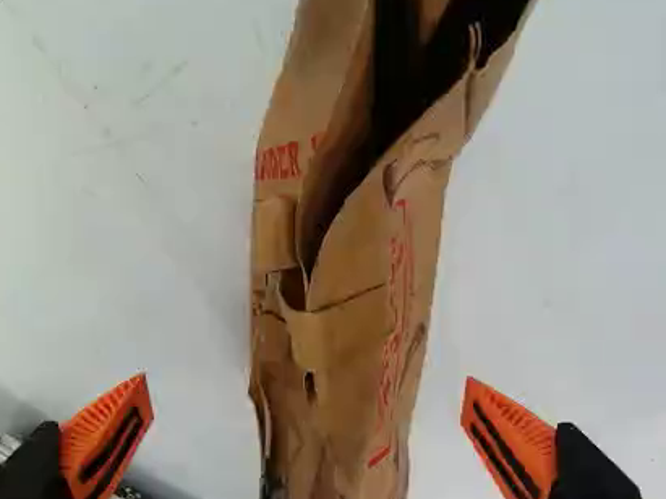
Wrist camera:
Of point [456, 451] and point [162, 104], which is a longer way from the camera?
That's point [456, 451].
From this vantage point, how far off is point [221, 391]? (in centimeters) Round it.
I'd say 44 cm.
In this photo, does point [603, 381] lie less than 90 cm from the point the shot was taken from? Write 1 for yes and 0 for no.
1
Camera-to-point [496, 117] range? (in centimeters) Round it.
41 cm.
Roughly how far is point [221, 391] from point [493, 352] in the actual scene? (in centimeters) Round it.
It's about 33 cm.
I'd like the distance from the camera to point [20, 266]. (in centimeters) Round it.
Somewhere near 41 cm.
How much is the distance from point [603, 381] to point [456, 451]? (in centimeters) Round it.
That's roughly 20 cm.
